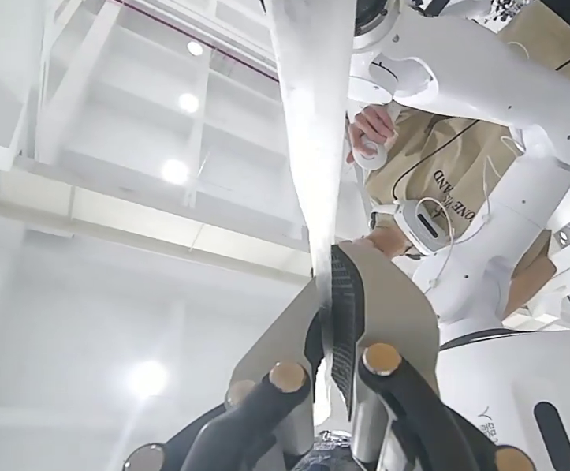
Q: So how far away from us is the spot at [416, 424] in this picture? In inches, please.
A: 2.6
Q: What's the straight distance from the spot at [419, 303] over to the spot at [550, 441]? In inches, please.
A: 13.7
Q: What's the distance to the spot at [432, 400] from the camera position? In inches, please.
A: 2.8
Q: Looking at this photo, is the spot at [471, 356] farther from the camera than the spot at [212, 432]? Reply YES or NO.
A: YES
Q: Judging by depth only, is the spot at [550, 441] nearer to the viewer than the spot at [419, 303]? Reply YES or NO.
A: NO
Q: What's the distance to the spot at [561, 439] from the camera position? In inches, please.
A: 11.9
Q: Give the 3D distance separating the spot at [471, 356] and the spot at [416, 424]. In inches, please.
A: 15.1
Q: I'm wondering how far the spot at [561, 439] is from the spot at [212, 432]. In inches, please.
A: 15.2
